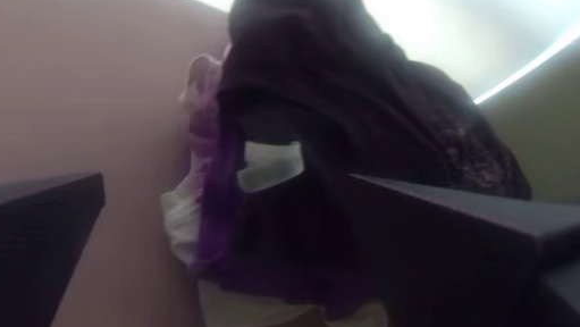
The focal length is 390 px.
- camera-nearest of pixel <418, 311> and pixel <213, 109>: pixel <418, 311>
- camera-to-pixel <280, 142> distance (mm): 241
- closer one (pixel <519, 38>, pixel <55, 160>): pixel <55, 160>
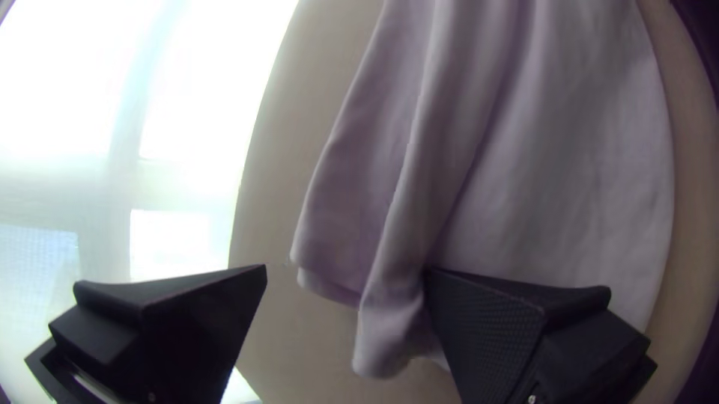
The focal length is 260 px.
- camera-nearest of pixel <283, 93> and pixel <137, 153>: pixel <283, 93>
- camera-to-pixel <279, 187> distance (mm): 219
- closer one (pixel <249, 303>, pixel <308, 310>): pixel <249, 303>
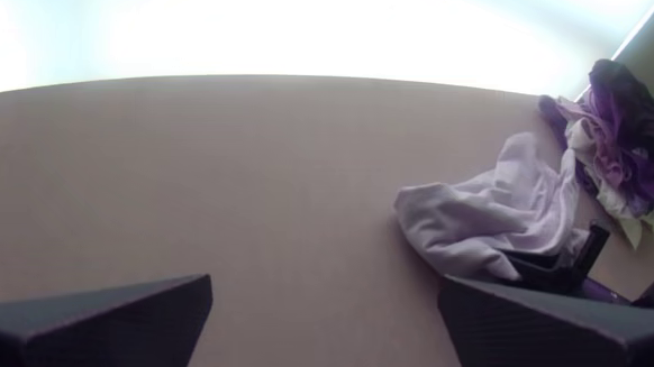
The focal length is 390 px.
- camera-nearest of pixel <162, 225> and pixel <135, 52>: pixel <162, 225>
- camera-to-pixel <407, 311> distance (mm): 351
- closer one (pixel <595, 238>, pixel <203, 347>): pixel <203, 347>
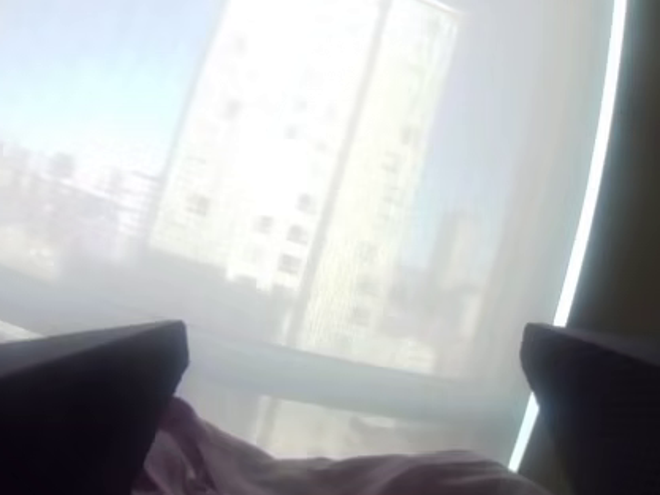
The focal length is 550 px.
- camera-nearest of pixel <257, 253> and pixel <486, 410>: pixel <257, 253>
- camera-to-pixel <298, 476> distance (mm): 341
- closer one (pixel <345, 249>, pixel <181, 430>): pixel <181, 430>
